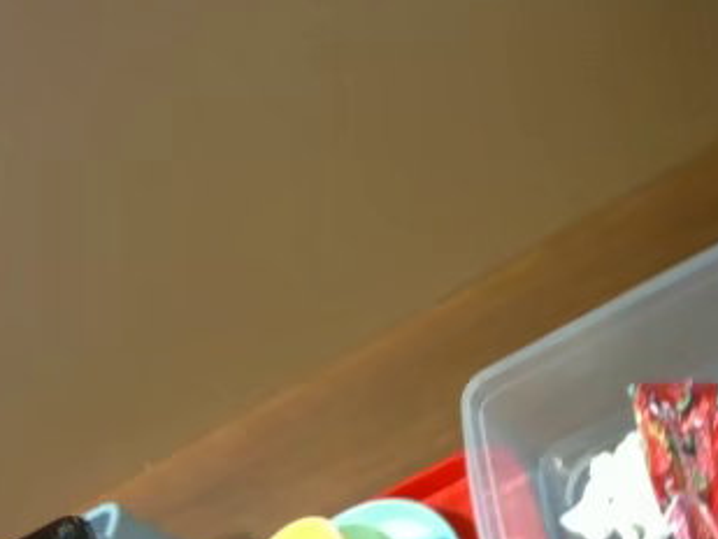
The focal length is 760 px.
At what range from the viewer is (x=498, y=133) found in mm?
633

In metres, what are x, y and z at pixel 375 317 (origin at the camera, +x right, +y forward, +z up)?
(0.019, 0.739, -0.046)

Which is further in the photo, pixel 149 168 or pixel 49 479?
pixel 49 479

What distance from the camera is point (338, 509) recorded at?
0.62 m

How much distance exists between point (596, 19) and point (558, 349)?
28.6 centimetres

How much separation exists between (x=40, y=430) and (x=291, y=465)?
280 mm

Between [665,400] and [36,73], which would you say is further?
[36,73]

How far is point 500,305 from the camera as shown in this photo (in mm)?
670

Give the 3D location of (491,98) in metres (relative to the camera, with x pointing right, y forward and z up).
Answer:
(0.111, 0.615, 0.141)

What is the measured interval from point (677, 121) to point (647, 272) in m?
0.15

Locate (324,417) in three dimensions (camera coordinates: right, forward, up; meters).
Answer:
(-0.030, 0.715, -0.138)

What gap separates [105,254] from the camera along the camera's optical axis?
2.264 feet

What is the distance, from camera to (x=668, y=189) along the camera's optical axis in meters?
0.64

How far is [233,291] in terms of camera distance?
0.71 meters

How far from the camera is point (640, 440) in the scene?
42.0 cm

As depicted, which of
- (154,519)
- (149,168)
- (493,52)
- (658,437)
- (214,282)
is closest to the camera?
(658,437)

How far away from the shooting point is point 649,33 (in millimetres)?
584

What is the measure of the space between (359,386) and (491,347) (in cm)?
14.2

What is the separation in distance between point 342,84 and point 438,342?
24.4 cm

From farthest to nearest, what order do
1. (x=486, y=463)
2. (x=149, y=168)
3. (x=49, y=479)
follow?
(x=49, y=479), (x=149, y=168), (x=486, y=463)

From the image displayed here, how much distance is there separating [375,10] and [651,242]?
290 millimetres

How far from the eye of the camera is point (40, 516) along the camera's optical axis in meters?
0.88
